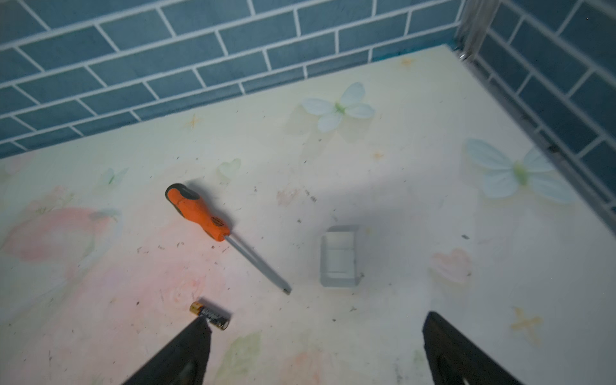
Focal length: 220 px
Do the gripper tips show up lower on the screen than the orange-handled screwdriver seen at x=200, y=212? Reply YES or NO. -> YES
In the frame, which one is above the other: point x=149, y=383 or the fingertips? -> the fingertips
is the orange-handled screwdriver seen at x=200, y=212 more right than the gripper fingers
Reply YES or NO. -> NO
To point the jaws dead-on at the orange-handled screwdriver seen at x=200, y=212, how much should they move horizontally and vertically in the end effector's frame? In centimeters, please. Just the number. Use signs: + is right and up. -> [-13.2, -3.9]
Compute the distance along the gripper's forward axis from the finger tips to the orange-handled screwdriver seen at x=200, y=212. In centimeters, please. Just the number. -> 16.5
